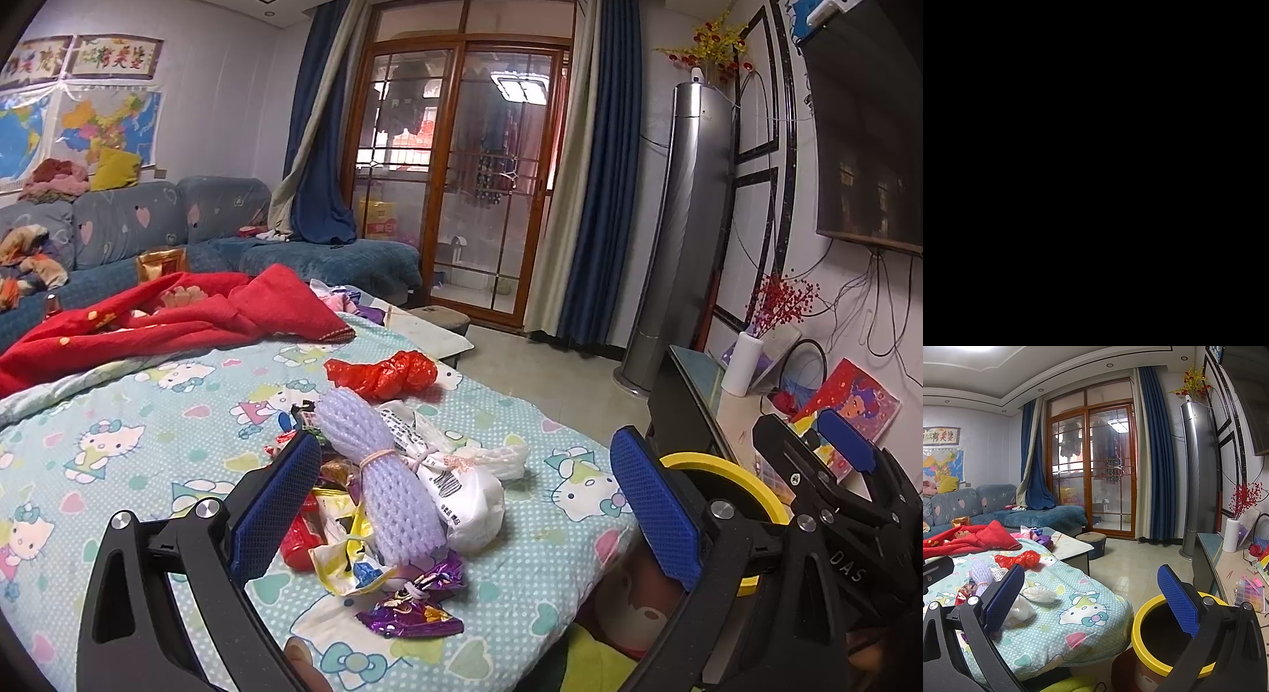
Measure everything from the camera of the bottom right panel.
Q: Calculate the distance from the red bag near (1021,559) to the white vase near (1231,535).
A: 1.06 m
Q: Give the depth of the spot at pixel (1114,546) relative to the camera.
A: 2.16 m
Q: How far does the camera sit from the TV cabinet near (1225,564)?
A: 0.61 m
